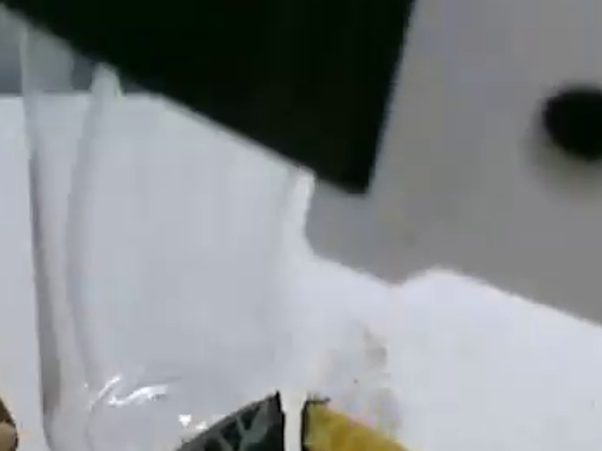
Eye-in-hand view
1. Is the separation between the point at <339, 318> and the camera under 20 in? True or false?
True
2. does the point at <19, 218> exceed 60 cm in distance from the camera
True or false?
False
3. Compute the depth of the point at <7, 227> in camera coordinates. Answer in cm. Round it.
38
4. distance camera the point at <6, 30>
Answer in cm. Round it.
49
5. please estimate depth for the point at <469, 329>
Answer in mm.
406
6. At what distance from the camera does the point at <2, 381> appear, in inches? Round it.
12
